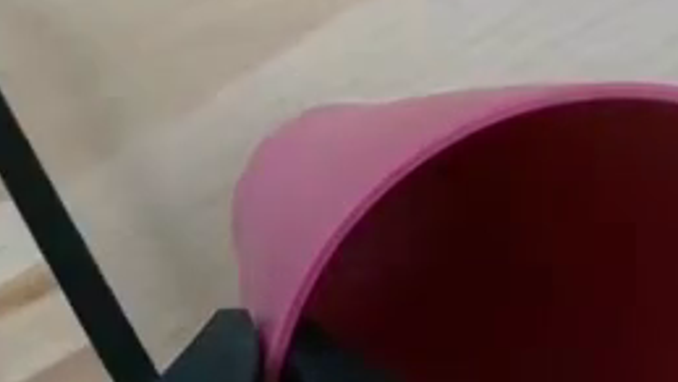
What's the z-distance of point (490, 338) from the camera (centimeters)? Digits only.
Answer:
16.3
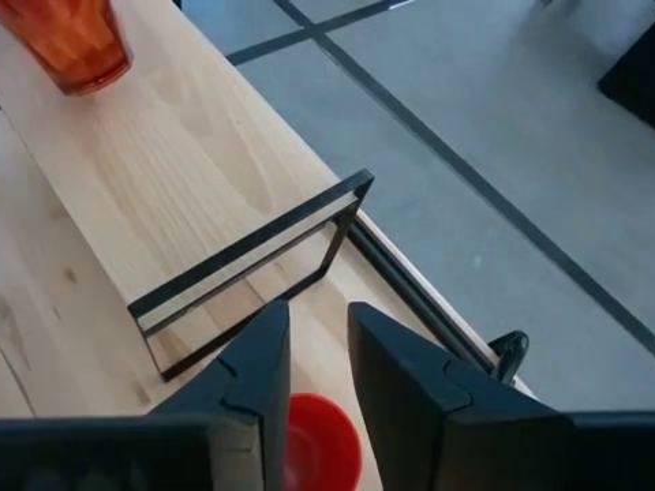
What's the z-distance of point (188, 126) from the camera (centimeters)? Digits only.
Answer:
37.7
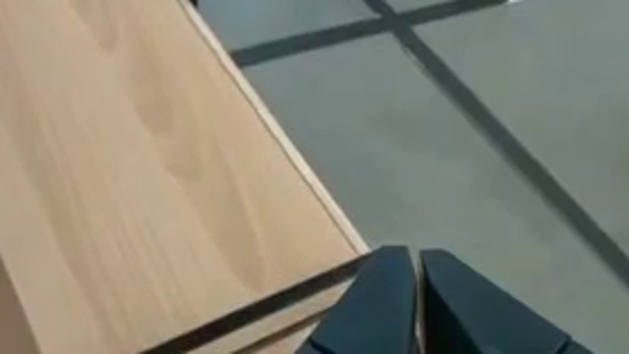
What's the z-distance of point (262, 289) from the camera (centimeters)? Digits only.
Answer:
45.9
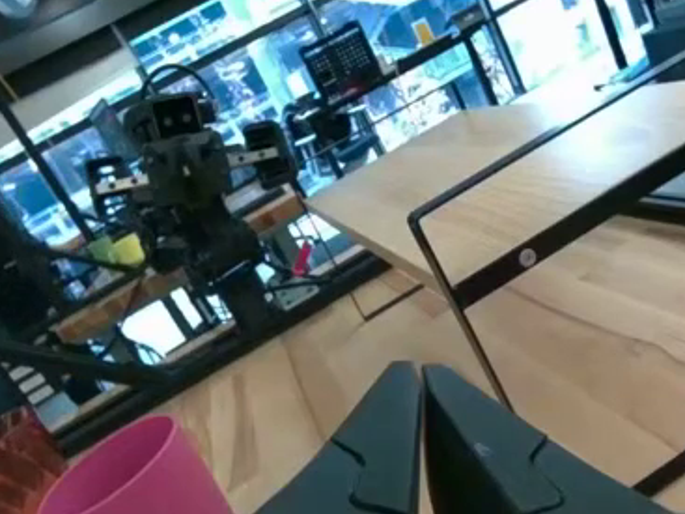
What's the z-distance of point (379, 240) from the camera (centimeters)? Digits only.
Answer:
35.7
